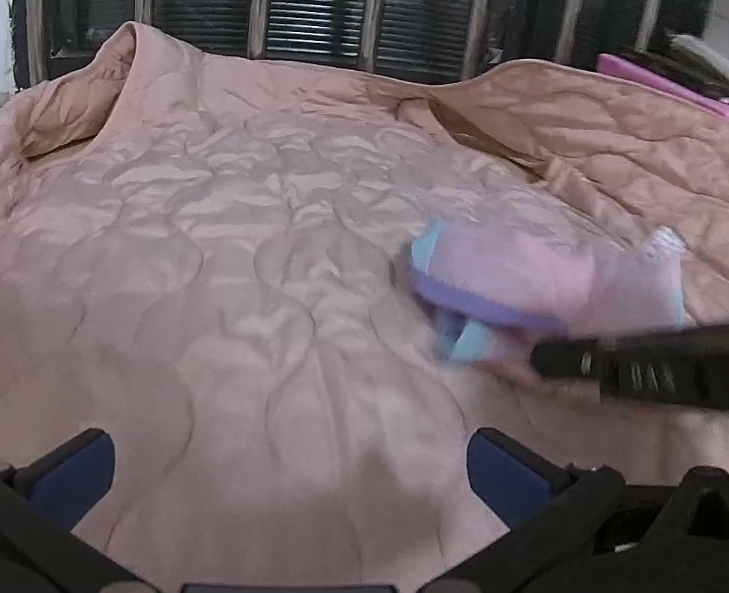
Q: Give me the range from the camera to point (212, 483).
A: about 19.4 centimeters
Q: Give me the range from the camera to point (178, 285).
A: about 29.1 centimeters
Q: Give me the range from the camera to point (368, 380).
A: about 25.5 centimeters
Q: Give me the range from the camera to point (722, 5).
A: about 58.6 centimeters
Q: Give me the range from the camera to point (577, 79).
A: about 47.8 centimeters
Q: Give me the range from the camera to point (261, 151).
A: about 46.9 centimeters
